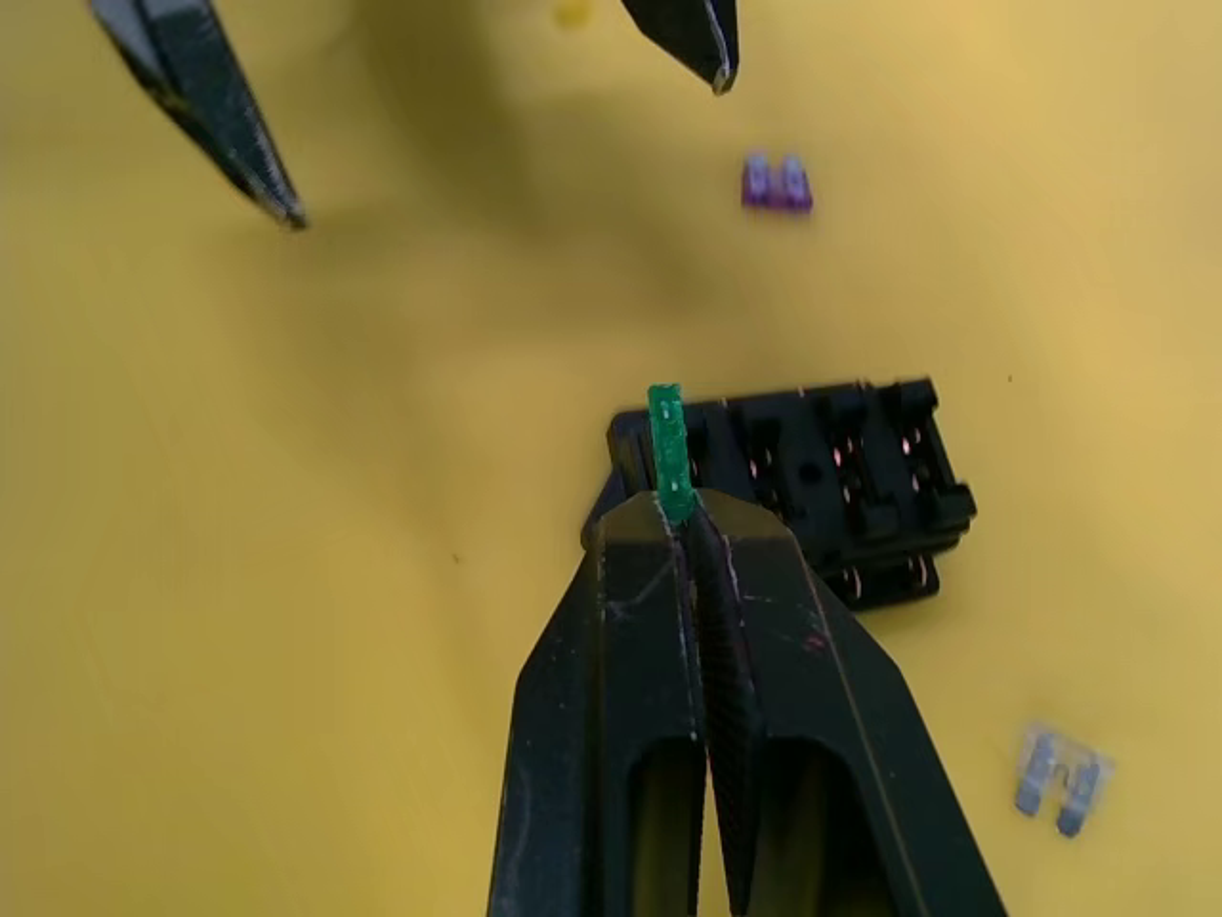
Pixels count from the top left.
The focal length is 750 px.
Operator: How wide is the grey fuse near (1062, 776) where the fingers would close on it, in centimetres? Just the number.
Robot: 1.7
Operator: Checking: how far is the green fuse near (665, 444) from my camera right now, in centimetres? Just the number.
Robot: 10.1
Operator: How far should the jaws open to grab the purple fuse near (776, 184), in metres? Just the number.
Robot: 0.018
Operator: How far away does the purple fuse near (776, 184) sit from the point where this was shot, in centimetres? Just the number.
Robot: 19.5
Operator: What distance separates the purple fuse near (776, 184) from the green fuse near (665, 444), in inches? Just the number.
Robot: 4.8
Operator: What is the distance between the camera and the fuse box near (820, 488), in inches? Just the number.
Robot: 5.6
